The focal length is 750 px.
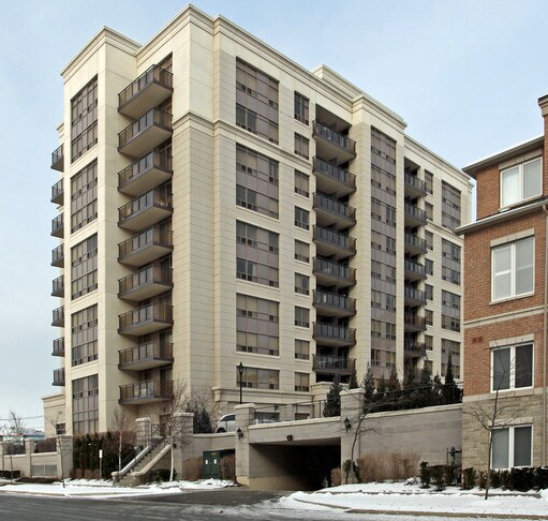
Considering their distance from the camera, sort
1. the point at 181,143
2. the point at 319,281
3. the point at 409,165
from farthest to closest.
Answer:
the point at 409,165 > the point at 319,281 > the point at 181,143

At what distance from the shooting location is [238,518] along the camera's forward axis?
67.5ft

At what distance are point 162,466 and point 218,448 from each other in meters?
3.77

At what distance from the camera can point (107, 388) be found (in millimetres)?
53269

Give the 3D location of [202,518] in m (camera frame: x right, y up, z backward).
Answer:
(-1.98, -7.05, -20.86)

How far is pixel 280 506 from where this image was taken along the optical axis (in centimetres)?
2490

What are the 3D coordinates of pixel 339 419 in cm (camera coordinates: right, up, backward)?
(278, -677, -3244)

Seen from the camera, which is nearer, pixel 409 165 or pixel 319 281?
pixel 319 281

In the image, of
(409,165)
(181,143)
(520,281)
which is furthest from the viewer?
(409,165)

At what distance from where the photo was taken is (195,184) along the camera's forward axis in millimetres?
50982

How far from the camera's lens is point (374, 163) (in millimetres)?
66786

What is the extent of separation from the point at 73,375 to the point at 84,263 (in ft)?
28.6

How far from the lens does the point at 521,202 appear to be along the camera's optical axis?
2581 cm

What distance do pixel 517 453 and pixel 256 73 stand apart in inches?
1503

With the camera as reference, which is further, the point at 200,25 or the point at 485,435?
the point at 200,25

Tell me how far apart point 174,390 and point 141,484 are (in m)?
8.20

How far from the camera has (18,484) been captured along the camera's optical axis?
173ft

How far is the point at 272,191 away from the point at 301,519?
127 ft

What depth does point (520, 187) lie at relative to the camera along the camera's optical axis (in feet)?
85.7

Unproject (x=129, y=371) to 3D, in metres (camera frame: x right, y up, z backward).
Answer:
(-10.55, -8.05, -54.66)

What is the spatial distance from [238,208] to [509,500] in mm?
34807

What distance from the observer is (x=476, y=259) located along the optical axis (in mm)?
26679

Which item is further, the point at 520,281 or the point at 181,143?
the point at 181,143
